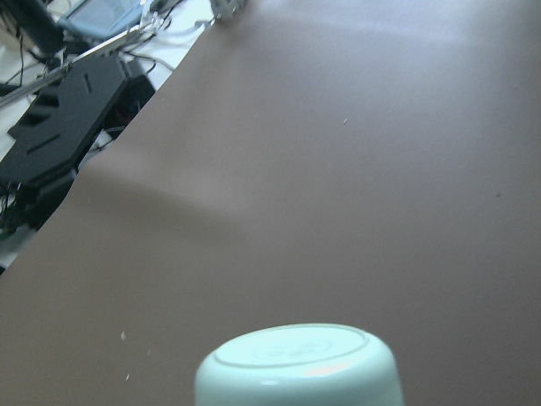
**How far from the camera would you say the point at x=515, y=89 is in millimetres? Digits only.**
481

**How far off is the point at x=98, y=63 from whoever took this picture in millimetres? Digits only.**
681

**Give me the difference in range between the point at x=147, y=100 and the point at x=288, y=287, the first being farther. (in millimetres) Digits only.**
244

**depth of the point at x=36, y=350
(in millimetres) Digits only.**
438

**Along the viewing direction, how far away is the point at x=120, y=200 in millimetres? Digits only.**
532

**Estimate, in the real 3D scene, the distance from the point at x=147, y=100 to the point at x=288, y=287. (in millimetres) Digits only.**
407

